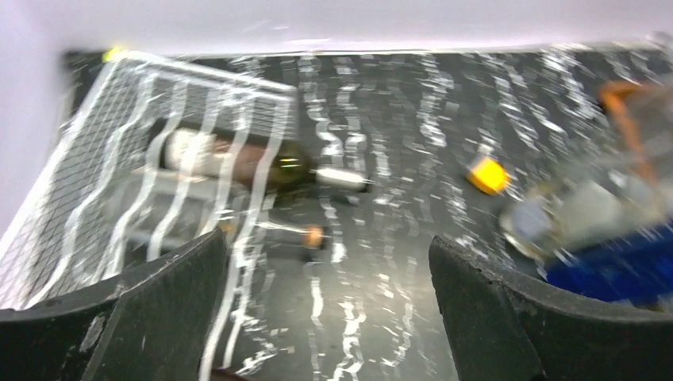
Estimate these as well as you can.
Q: The bottle near (x=295, y=172) closer than 10cm to the fingertips?
A: no
